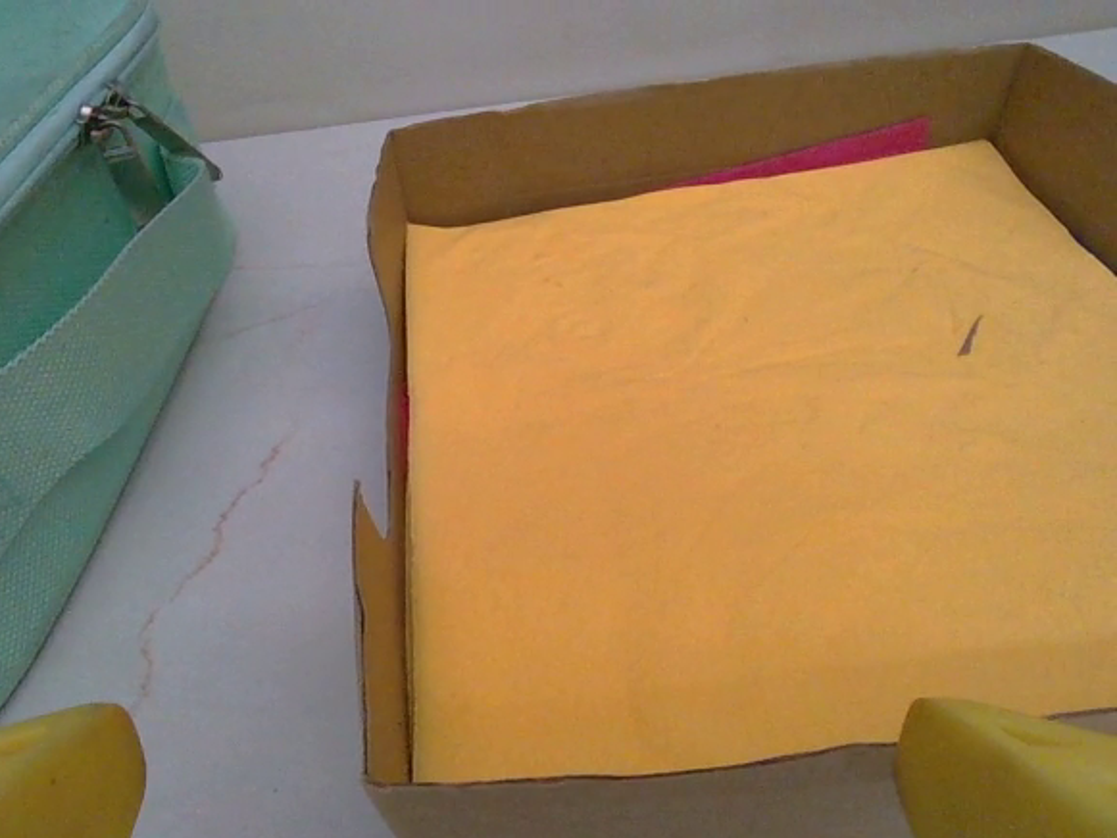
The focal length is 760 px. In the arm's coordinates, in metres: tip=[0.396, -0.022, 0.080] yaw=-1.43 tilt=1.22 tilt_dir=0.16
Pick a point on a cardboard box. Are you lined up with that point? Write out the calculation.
Cardboard box: at (656, 837)
Going straight down, the gripper lands at: (524, 793)
Gap right in the image ≈ 0.020 m
Gap up in the image ≈ -0.001 m
Image right, in the arm's axes = (cos(yaw), sin(yaw)) = (cos(-1.43), sin(-1.43)) = (0.140, -0.990)
Image up, in the arm's axes = (-sin(yaw), cos(yaw)) = (0.990, 0.140)
Move = gap right × image right + gap up × image up = 0.020 × (0.140, -0.990) + (-0.001) × (0.990, 0.140) = (0.002, -0.020) m
Goal = tip + move = (0.396, -0.022) + (0.002, -0.020) = (0.398, -0.042) m
Distance to move = √(0.002² + (-0.020)²) = 0.02010 m
Lined up (within 0.02 m)? 0.02010 ≥ 0.02, so no
